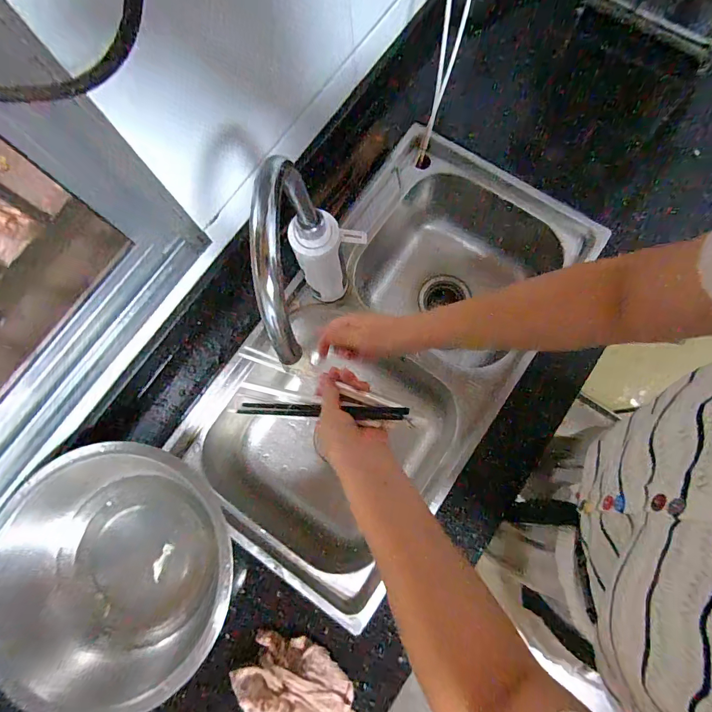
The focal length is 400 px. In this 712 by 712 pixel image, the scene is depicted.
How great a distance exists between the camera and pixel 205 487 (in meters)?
0.60

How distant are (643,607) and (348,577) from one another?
455 millimetres

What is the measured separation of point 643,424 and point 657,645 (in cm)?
16.2

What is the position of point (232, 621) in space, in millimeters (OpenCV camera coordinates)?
(-166, 360, 539)

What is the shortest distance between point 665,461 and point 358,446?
0.25 meters

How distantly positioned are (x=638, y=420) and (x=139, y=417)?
0.65m

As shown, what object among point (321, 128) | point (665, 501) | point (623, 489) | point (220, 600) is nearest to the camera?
point (665, 501)

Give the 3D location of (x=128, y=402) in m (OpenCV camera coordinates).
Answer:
(-0.344, 0.072, 0.622)

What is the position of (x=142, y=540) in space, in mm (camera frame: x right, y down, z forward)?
(-318, 277, 606)

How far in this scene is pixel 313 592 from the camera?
1.834 ft

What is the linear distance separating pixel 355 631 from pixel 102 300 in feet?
1.91

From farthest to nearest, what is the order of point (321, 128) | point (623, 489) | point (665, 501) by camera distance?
1. point (321, 128)
2. point (623, 489)
3. point (665, 501)

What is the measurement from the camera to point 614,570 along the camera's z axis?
277 mm

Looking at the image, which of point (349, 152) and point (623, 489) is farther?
point (349, 152)

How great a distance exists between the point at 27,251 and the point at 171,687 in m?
0.62

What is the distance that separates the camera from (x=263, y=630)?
21.18 inches

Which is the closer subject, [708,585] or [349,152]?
[708,585]

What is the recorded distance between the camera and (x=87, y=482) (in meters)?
0.56

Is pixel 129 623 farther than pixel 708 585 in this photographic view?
Yes

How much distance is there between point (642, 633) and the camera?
0.22 m

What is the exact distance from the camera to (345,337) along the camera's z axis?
0.48m

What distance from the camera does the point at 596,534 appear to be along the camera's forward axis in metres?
0.33

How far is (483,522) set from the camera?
0.55m
